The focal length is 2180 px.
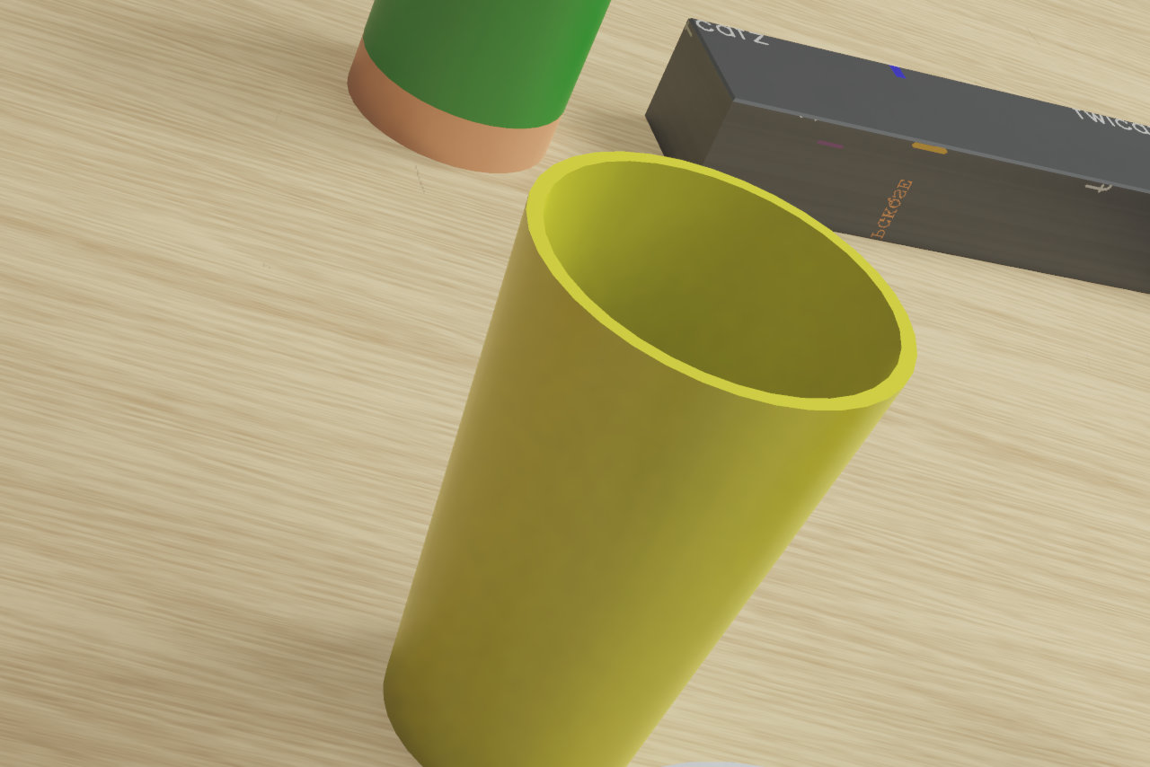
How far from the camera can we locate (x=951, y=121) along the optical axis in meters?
0.66

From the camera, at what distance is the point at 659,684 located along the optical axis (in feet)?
1.29

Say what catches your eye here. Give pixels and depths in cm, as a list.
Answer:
- cup (632, 456): 35.3 cm

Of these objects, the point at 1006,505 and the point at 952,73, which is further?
the point at 952,73

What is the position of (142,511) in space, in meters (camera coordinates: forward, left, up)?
(0.439, 0.087, -0.026)

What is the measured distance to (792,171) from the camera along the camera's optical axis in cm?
63.2

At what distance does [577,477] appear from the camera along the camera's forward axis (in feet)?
1.18

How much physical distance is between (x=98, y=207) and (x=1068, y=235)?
1.009 feet

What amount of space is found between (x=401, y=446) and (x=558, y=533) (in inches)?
4.97

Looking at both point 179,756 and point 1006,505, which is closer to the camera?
point 179,756

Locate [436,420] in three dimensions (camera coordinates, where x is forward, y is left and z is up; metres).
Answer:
(0.501, 0.032, -0.009)

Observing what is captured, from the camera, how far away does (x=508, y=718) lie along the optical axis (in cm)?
39.5

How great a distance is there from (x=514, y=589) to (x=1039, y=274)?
346 mm

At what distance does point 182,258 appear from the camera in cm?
51.5

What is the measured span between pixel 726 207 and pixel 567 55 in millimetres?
197

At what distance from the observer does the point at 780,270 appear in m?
0.40

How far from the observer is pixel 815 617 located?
1.623 feet
